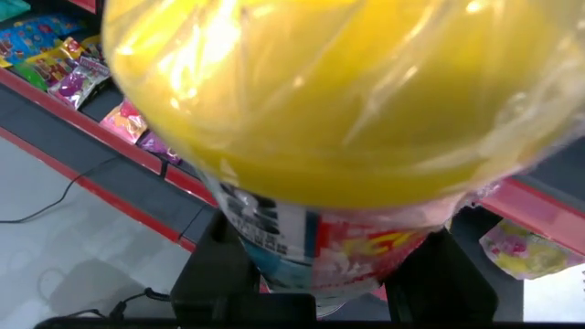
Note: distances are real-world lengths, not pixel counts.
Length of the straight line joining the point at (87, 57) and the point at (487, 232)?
about 1157 millimeters
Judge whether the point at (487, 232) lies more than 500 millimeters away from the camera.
yes
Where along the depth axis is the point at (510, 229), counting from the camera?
about 684 millimeters
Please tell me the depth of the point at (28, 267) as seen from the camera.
about 1012 millimeters
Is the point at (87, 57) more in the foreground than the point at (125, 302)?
yes
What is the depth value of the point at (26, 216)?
about 1076 millimeters
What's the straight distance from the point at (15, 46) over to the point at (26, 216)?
about 596 millimeters
